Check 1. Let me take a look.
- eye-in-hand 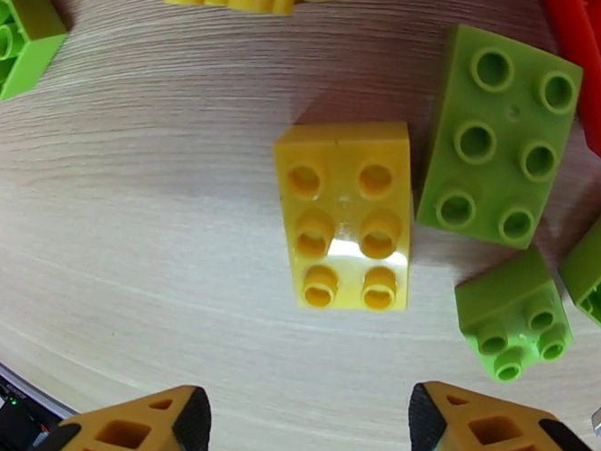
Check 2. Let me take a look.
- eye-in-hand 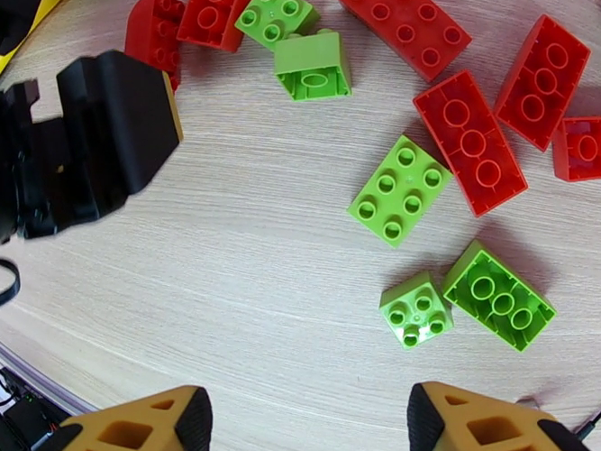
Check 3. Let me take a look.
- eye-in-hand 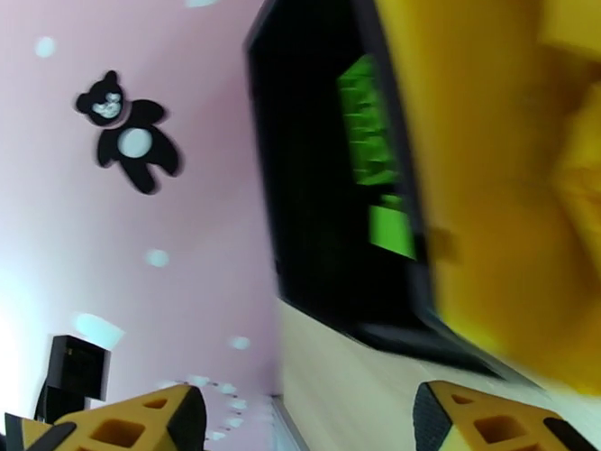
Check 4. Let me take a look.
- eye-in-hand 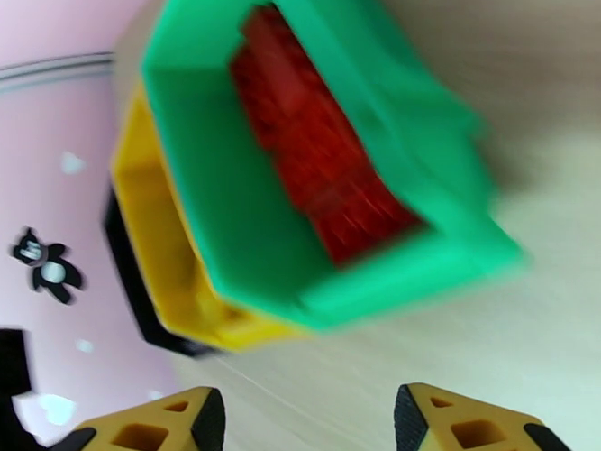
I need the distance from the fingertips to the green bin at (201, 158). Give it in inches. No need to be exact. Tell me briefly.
Distance is 5 in.

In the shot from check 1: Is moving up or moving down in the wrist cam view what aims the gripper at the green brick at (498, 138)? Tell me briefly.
The gripper should go up.

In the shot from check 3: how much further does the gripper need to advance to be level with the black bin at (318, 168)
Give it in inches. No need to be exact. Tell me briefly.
Around 5 in to go.

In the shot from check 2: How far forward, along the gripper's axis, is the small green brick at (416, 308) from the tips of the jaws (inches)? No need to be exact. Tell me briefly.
Approx. 3 in.

